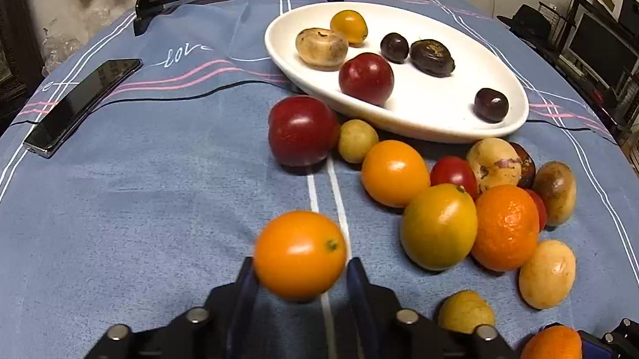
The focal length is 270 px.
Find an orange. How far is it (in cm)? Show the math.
Pixel: (300, 250)
Edge pixels: (274, 292), (325, 216)
Apparent size = √((325 − 274)² + (292 − 216)²) = 92 px
Real size ≈ 3.6 cm
Depth = focal length × real size ÷ apparent size = 270 × 3.6 ÷ 92 = 10.6 cm
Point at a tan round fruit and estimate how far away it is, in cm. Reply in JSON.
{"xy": [463, 311], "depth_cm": 9.4}
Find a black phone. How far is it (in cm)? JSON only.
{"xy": [72, 109], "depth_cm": 19.6}
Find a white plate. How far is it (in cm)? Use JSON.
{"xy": [426, 108], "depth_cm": 19.6}
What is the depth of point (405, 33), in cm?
27.7
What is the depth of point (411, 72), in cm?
22.9
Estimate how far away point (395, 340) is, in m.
0.069
